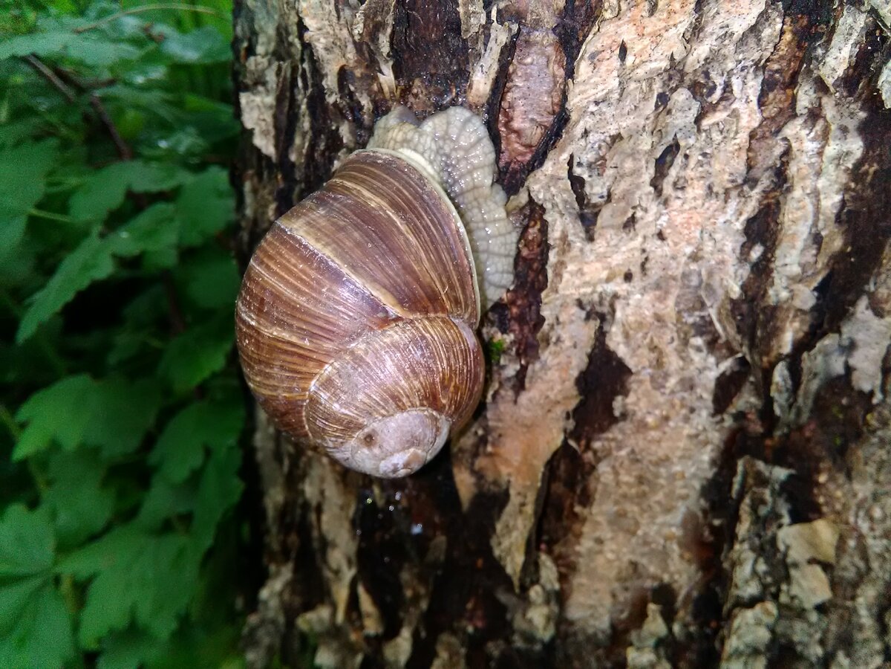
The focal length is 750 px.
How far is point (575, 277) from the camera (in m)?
0.102
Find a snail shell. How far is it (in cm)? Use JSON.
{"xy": [380, 297], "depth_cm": 9.7}
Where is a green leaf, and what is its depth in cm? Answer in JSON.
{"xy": [89, 415], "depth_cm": 14.1}
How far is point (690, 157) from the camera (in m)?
0.096
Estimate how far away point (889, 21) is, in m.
0.088
